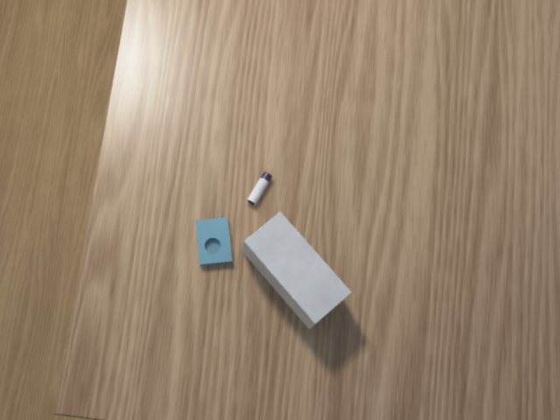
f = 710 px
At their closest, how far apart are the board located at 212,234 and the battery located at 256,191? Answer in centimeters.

about 4 cm

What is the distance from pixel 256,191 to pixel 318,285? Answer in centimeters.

about 18 cm

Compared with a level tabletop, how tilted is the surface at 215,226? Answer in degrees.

about 0°

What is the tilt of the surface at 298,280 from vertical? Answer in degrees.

about 90°

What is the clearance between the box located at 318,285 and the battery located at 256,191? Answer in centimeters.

about 4 cm

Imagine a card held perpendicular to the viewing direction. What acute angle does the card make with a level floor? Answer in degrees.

about 15°

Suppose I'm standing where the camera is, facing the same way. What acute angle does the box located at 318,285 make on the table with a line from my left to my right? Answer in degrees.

about 49°

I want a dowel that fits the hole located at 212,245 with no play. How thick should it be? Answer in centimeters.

about 2 cm

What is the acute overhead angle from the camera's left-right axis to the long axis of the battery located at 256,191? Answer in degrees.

about 61°

